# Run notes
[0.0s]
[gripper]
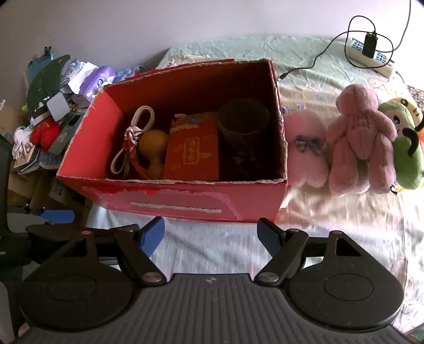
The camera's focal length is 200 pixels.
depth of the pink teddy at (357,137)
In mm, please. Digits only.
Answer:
198
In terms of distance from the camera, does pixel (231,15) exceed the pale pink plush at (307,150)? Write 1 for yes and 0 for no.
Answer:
1
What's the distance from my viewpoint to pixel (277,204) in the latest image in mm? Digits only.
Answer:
195
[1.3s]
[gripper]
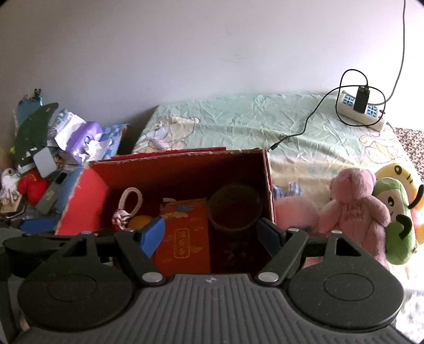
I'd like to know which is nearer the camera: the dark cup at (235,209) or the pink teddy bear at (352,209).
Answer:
pink teddy bear
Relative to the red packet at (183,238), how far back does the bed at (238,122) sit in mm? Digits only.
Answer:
245
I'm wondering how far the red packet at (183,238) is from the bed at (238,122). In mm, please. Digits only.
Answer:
358
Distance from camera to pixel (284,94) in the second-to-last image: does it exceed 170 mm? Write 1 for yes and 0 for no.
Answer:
1
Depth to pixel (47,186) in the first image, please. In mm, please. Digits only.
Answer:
938
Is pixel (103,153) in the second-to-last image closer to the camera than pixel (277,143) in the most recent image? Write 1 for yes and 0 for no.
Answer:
1
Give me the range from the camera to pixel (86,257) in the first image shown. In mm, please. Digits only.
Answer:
59
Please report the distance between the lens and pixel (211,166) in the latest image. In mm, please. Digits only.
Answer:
288
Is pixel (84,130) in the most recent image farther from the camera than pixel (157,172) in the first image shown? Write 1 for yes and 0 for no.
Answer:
1
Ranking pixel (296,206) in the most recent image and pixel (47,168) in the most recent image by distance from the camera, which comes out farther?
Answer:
pixel (47,168) in the most recent image
